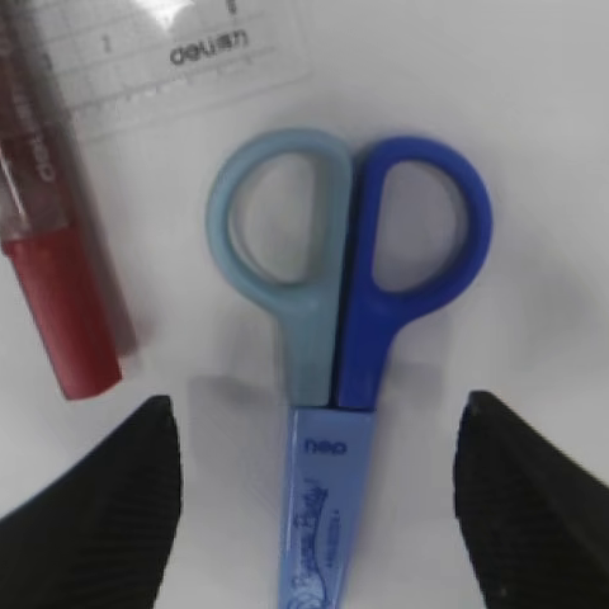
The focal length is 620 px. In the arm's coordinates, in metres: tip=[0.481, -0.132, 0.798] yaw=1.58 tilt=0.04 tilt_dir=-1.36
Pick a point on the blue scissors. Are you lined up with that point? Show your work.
Blue scissors: at (339, 322)
Going straight down, the gripper lands at: (315, 394)
Offset right in the picture: about 0.005 m
Offset up in the picture: about 0.015 m
Picture right, in the arm's axes = (cos(yaw), sin(yaw)) = (cos(1.58), sin(1.58)) = (-0.009, 1.000)
Picture up, in the arm's axes = (-sin(yaw), cos(yaw)) = (-1.000, -0.009)
Move = offset right * picture right + offset up * picture up = 0.005 * (-0.009, 1.000) + 0.015 * (-1.000, -0.009) = (-0.015, 0.005) m
Target = tip + move = (0.481, -0.132) + (-0.015, 0.005) = (0.466, -0.127) m
Length of the move = sqrt((-0.015)^2 + 0.005^2) = 0.016 m
Lined up (within 0.02 m)? 0.016 < 0.02, so yes
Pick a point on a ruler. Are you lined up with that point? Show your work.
Ruler: at (122, 64)
Going straight down, the gripper lands at: (315, 394)
Offset right in the picture: about -0.030 m
Offset up in the picture: about 0.063 m
Picture right, in the arm's axes = (cos(yaw), sin(yaw)) = (cos(1.58), sin(1.58)) = (-0.009, 1.000)
Picture up, in the arm's axes = (-sin(yaw), cos(yaw)) = (-1.000, -0.009)
Move = offset right * picture right + offset up * picture up = -0.030 * (-0.009, 1.000) + 0.063 * (-1.000, -0.009) = (-0.063, -0.031) m
Target = tip + move = (0.481, -0.132) + (-0.063, -0.031) = (0.418, -0.163) m
Length of the move = sqrt((-0.063)^2 + (-0.031)^2) = 0.070 m
Lined up (within 0.02 m)? 0.070 >= 0.02, so no
